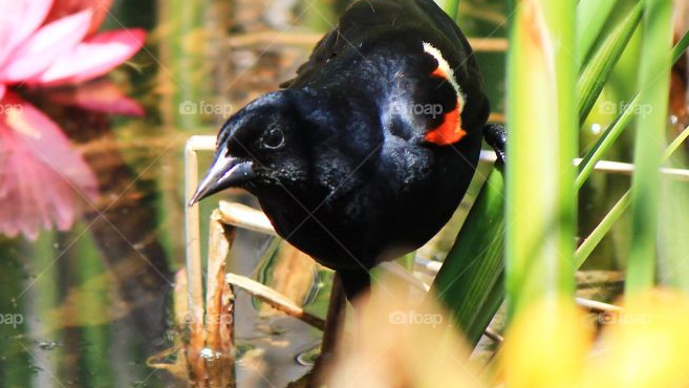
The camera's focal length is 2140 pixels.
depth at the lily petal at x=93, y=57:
68.6 cm
